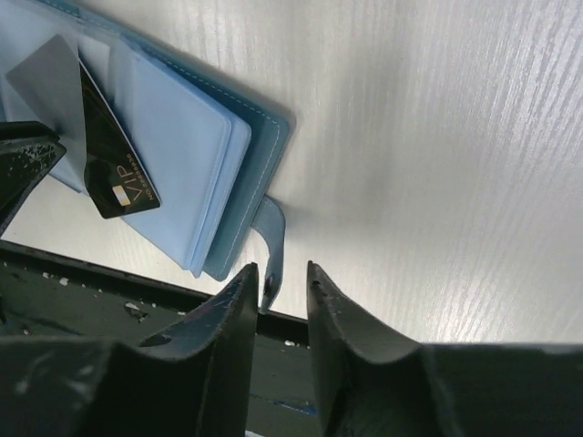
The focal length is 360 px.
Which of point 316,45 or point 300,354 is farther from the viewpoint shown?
point 300,354

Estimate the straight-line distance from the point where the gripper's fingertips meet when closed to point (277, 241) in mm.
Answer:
21

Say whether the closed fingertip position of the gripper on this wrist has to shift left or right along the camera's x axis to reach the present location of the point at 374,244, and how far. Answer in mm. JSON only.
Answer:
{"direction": "right", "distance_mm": 42}

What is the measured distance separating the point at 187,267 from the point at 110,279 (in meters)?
0.095

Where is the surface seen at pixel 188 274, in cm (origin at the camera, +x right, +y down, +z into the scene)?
(-6.4, 3.3, 22.1)

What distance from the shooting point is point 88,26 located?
0.153 metres

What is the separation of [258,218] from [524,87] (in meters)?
0.118

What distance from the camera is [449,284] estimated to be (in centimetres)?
16.2

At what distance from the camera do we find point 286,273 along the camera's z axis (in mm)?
193

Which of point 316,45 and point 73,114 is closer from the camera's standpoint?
point 316,45

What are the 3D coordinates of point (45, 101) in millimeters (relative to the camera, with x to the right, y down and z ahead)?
(-126, -62, 181)

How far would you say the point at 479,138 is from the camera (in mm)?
126

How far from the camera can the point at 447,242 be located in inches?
5.96

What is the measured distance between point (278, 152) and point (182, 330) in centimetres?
9.2

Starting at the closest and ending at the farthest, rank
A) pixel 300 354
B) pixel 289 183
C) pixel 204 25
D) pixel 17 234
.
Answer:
pixel 204 25
pixel 289 183
pixel 300 354
pixel 17 234

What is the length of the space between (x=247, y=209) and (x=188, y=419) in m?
0.122

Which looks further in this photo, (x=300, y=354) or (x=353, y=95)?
(x=300, y=354)

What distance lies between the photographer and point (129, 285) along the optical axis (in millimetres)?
251

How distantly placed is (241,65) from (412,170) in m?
0.080

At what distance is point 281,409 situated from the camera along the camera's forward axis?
259 millimetres

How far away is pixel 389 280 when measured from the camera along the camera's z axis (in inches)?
6.78

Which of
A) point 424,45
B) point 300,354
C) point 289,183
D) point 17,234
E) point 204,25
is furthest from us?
point 17,234

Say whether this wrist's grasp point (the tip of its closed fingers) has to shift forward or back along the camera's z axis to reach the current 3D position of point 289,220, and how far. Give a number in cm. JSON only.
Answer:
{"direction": "forward", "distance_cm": 2.5}

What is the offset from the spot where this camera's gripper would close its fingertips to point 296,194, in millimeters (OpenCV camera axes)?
(6, -33, 16)

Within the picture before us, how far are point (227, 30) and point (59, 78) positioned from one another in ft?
0.306

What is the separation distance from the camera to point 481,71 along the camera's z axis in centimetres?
11.6

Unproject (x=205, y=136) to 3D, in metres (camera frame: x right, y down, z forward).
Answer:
(-0.036, -0.036, 0.148)
